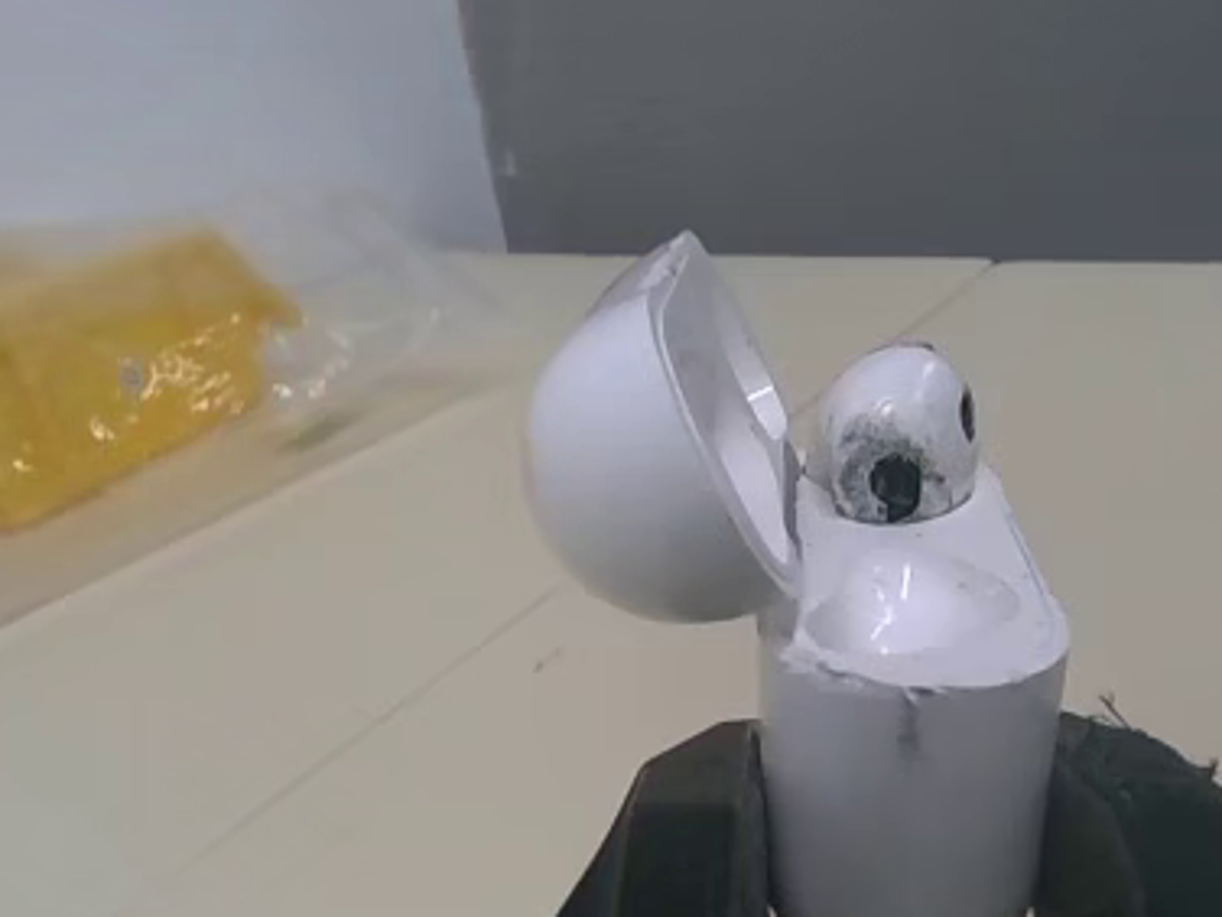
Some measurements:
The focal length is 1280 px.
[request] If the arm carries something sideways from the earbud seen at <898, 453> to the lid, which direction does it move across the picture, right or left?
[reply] left
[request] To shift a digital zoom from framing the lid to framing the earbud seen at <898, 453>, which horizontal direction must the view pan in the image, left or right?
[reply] right
